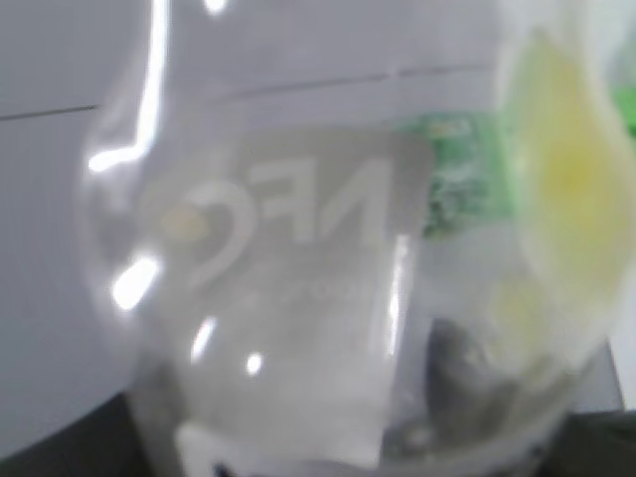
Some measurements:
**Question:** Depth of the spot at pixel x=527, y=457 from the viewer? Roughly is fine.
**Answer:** 7 cm

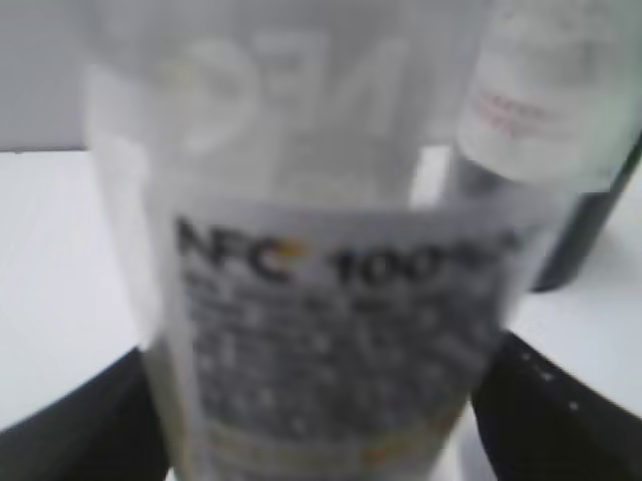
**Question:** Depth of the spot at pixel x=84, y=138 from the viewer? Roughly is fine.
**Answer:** 25 cm

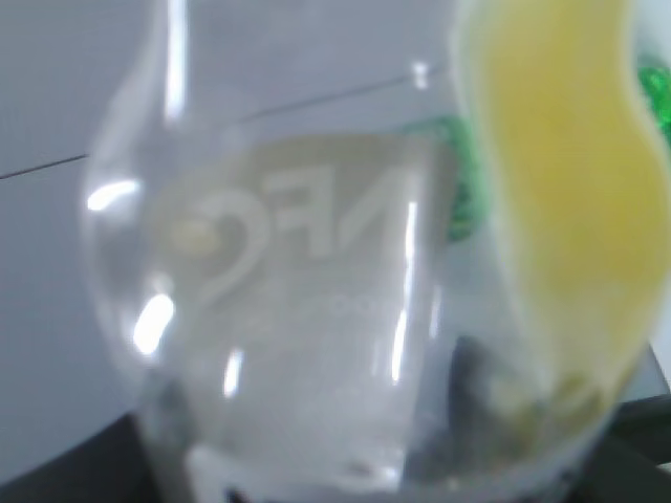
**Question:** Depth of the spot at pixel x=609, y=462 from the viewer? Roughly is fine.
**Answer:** 7 cm

